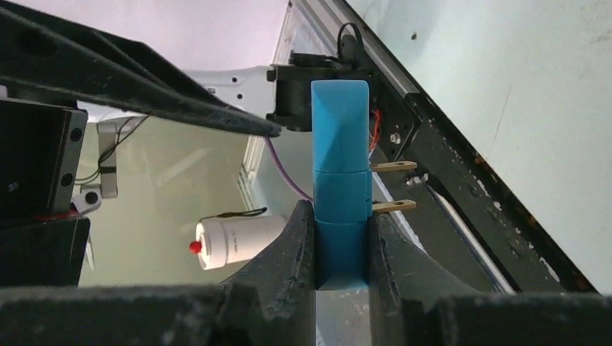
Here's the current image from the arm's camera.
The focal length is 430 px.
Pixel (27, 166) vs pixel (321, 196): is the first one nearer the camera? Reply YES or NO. NO
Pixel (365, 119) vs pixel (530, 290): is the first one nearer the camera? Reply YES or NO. YES
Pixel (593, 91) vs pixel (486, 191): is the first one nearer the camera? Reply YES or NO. YES
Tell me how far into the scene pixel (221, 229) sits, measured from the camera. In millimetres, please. around 798 mm
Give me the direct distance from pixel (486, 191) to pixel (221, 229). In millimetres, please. around 515 mm
